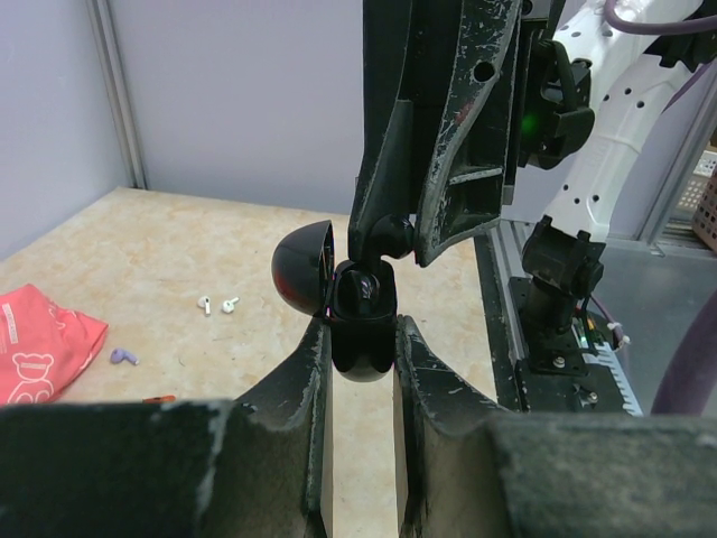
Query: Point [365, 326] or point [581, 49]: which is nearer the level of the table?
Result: point [365, 326]
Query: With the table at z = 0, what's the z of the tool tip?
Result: approx. 28.2 centimetres
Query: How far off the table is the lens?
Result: approx. 38.0 centimetres
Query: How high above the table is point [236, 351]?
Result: approx. 0.0 centimetres
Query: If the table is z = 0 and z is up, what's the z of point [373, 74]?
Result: approx. 34.8 centimetres
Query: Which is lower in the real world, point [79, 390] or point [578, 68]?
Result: point [79, 390]
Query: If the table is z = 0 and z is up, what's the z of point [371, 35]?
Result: approx. 36.1 centimetres
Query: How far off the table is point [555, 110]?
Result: approx. 31.8 centimetres
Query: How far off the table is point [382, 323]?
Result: approx. 29.9 centimetres
